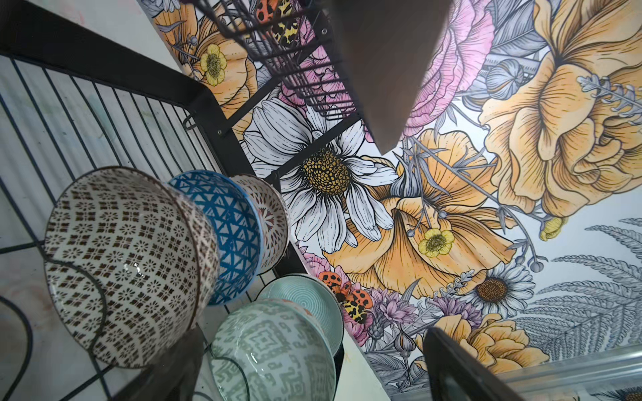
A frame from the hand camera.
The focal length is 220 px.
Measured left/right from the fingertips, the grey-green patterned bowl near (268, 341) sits 1.9 in left.
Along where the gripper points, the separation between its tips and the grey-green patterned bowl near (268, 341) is 4.0 in.
